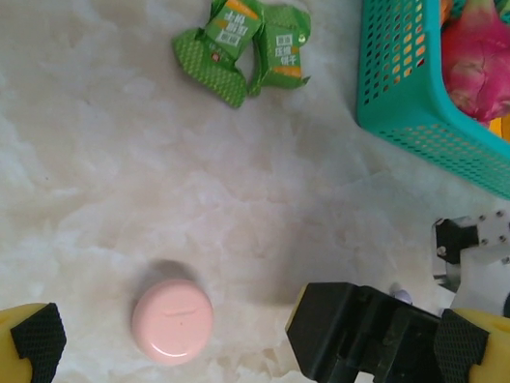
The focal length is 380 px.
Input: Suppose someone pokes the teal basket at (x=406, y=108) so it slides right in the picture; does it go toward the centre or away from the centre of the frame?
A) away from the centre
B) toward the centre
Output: A)
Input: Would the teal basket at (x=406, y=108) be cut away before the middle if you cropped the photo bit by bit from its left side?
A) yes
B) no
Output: B)
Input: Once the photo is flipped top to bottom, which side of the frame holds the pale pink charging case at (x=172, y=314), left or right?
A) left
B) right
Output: A)
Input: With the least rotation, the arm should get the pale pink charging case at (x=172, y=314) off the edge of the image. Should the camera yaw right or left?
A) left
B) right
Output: B)
